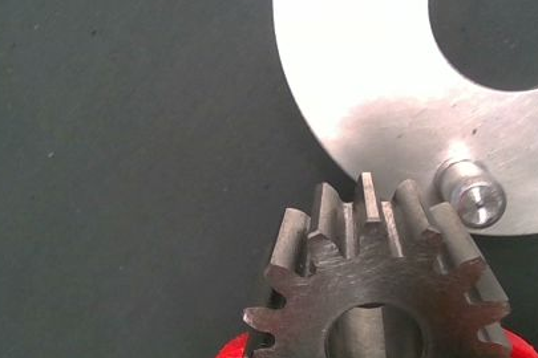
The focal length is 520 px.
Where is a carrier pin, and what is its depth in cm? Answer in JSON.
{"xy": [469, 191], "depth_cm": 13.8}
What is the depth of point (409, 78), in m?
0.15
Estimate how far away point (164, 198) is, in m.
0.17
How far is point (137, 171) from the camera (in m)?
0.17
